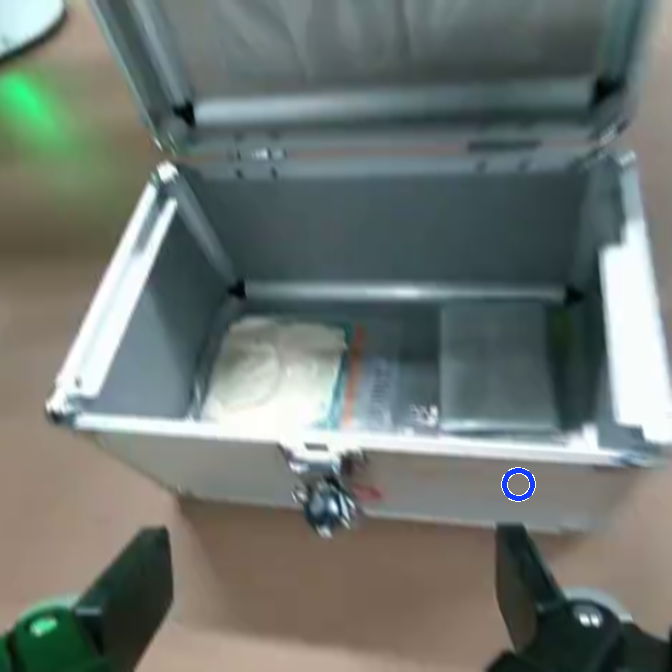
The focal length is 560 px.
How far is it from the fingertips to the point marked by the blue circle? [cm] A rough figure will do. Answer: 10
